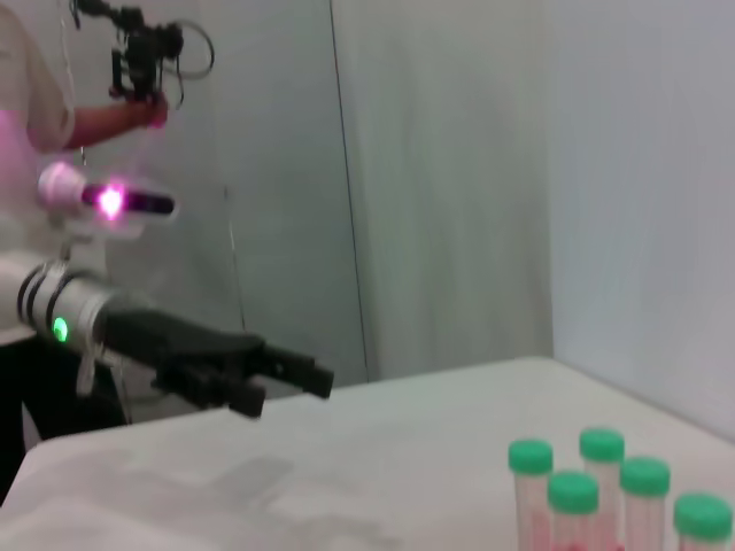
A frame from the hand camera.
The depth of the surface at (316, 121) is 2224 mm.
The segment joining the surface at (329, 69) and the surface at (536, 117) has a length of 1224 mm.
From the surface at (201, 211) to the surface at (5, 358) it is 1108 mm.
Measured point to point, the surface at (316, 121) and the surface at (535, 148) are 1191 mm apart.
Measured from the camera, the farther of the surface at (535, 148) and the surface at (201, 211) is the surface at (201, 211).
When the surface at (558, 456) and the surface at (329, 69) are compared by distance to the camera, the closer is the surface at (558, 456).
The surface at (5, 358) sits 1104 mm from the camera.
